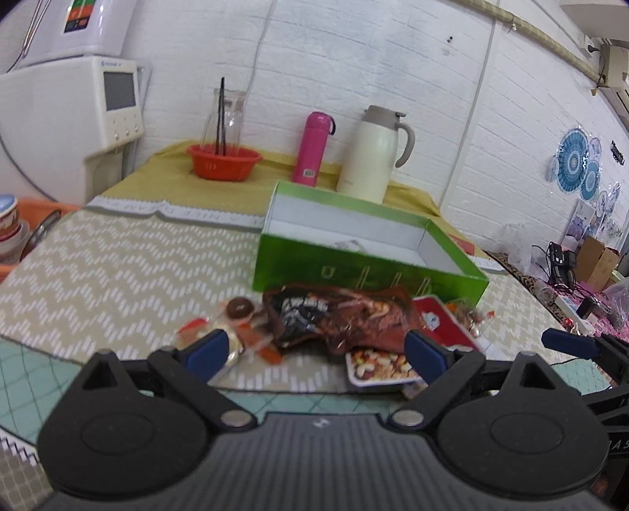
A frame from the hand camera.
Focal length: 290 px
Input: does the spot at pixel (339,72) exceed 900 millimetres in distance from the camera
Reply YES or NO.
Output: NO.
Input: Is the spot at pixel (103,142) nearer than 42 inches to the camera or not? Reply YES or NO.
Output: YES.
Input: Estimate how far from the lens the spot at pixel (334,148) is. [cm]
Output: 77.9 centimetres.
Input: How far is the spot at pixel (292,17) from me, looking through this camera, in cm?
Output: 56.6 centimetres.
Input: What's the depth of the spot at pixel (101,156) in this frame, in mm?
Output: 497 millimetres.
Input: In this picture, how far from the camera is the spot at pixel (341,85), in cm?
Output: 69.0 centimetres.
